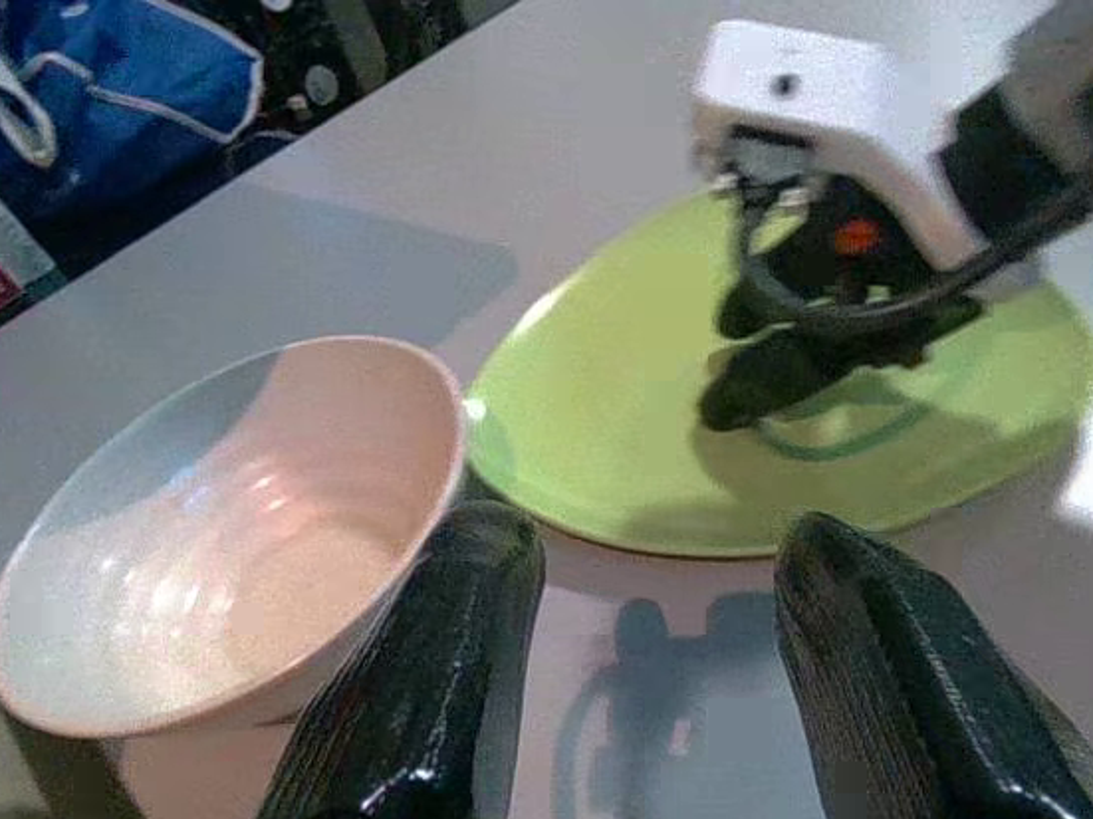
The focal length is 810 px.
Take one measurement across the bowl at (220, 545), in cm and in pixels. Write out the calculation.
Physical size ~ 15.1 cm
Opposite edges: (77, 737), (377, 337)
Size in the image = sqrt((377 - 77)**2 + (737 - 337)**2) = 500 px
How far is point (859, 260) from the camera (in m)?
0.231
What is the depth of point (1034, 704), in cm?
6.3
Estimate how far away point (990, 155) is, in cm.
19.7
